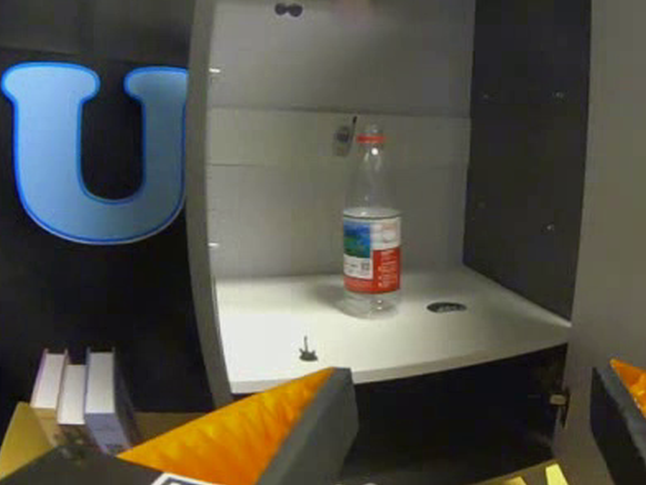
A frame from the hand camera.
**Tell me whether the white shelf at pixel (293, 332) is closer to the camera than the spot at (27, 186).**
yes

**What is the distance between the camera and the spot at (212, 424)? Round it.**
5 inches

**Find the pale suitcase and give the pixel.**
pale suitcase not found

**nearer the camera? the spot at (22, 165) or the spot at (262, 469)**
the spot at (262, 469)

